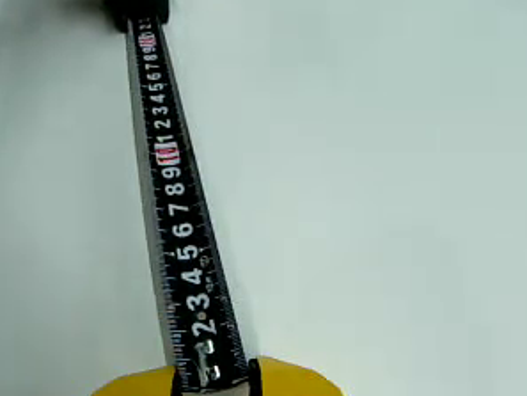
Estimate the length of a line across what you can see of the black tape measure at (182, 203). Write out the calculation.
Physical size ≈ 2.3 cm
Endpoints: (148, 212), (203, 198)
Size in the image = √((203 - 148)² + (212 - 198)²) = 57 px
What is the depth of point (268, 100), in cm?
19.4
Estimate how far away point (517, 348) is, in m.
0.110
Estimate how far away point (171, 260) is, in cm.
13.7
